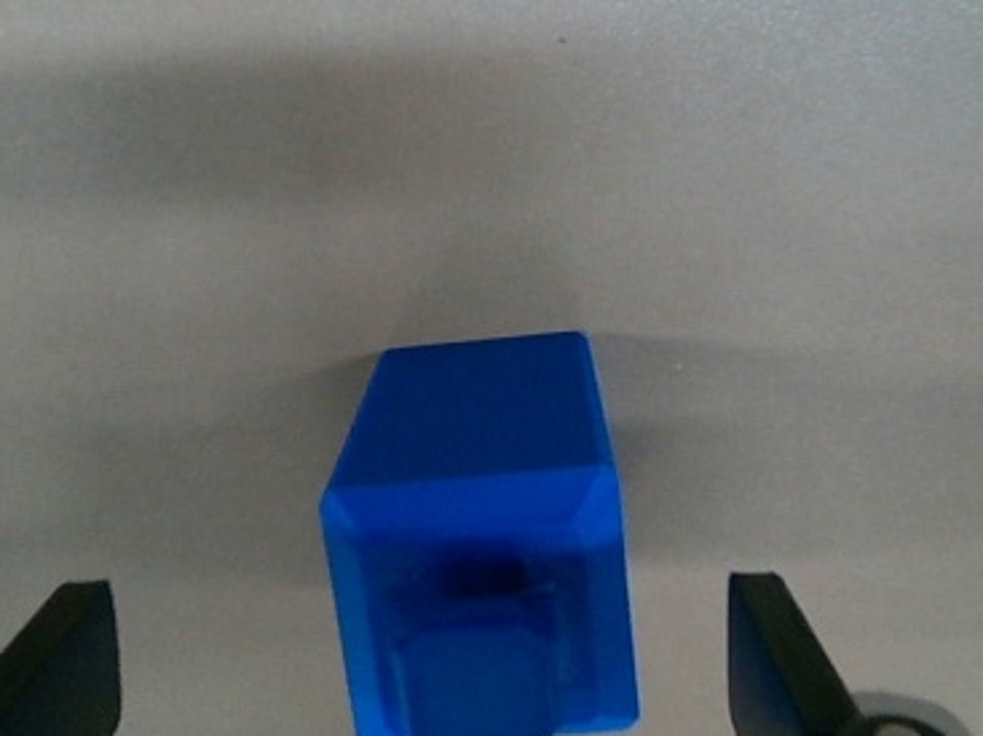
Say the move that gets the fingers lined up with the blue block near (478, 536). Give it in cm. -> right 0.7 cm, then up 0.3 cm
